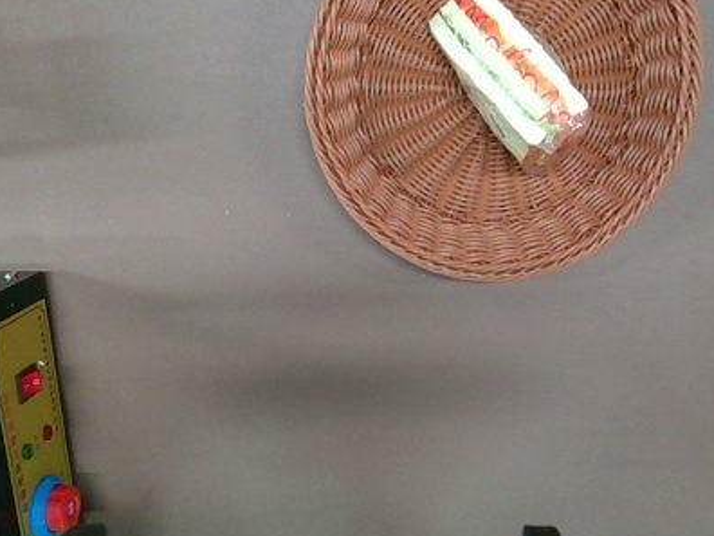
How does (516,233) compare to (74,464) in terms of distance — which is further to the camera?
(74,464)

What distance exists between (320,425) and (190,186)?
247 mm

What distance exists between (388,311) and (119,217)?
25.0cm

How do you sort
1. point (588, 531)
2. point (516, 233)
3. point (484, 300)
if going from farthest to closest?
point (588, 531) → point (484, 300) → point (516, 233)

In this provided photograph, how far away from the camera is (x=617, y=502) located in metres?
0.66

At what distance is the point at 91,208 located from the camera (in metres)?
0.62

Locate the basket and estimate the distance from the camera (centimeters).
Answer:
(386,177), 58.3 centimeters

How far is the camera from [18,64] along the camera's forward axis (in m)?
0.60

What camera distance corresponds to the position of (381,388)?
643mm

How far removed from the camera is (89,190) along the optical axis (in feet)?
2.02

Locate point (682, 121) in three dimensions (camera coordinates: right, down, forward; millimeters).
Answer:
(244, -109, 524)

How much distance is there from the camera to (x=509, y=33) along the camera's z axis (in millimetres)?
488

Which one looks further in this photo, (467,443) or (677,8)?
(467,443)

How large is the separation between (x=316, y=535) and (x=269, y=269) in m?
0.27

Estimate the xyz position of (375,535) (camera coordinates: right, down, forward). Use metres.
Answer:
(0.019, 0.266, 0.679)

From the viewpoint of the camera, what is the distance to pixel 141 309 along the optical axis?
639mm

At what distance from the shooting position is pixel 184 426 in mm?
663

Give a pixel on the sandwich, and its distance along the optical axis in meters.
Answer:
(507,74), 0.479 meters

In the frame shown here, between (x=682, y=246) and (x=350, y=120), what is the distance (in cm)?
30.3
